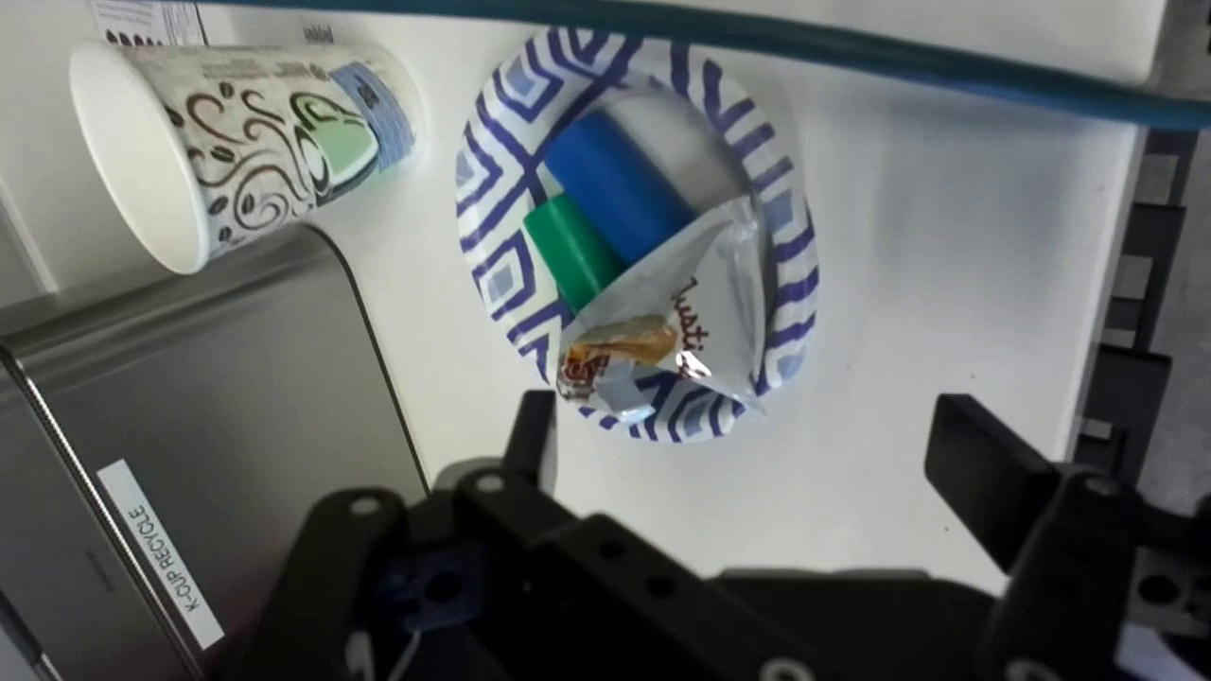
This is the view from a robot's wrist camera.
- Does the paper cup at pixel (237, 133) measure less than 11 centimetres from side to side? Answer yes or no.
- Yes.
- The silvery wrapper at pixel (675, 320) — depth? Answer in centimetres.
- Roughly 21.0 centimetres.
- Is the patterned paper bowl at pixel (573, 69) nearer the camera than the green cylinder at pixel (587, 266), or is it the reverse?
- The patterned paper bowl.
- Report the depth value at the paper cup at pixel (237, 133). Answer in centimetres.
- Roughly 25.5 centimetres.
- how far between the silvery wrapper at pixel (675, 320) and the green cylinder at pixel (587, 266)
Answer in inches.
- Roughly 2.6 inches.
